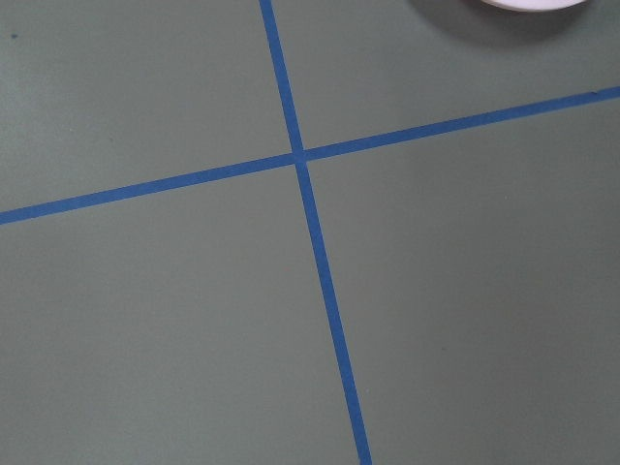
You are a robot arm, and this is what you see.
Q1. How far apart are pixel (177, 187) and pixel (195, 302) in real space, point to point? (in cm) Just the number.
A1. 9.7

Q2. Estimate how far pixel (351, 27) lies from pixel (252, 26) in the physical scene. (in cm) Just the number.
A2. 8.6

Q3. Checking: how far is pixel (195, 302) from my camera right now? (in cm) Just the number.
A3. 37.0

Q4. please estimate depth for pixel (95, 430)
(in cm) Just the number.
A4. 35.9

Q5. Let me know the depth of pixel (351, 27). (in cm) Just the number.
A5. 39.4

Q6. Please tell me the depth of pixel (177, 187) as seen from the camera. (in cm) Just the number.
A6. 37.6

